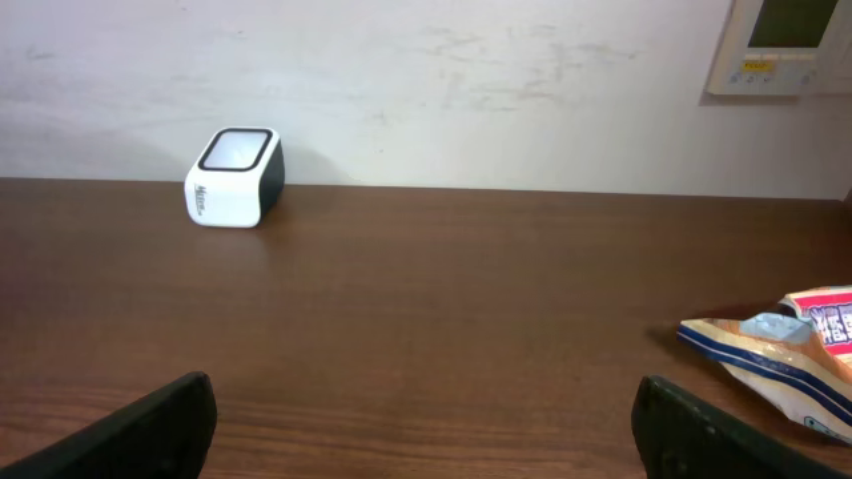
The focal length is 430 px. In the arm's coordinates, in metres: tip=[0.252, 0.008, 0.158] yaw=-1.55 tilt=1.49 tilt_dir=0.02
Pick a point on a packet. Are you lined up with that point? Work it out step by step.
Packet: pixel (782, 350)
Where the gripper would land if lowered vertically: below the image
Error right in the image ≈ 0.244 m
Error up in the image ≈ 0.154 m
Image right, in the arm's axes = (cos(yaw), sin(yaw)) = (cos(-1.55), sin(-1.55)) = (0.021, -1.000)
Image up, in the arm's axes = (-sin(yaw), cos(yaw)) = (1.000, 0.021)
Move = error right × image right + error up × image up = 0.244 × (0.021, -1.000) + 0.154 × (1.000, 0.021) = (0.159, -0.241) m
New position = tip + move = (0.252, 0.008) + (0.159, -0.241) = (0.411, -0.233) m
Distance to move = √(0.159² + (-0.241)²) = 0.289 m
Lined up (within 0.02 m)? 0.289 ≥ 0.02, so no
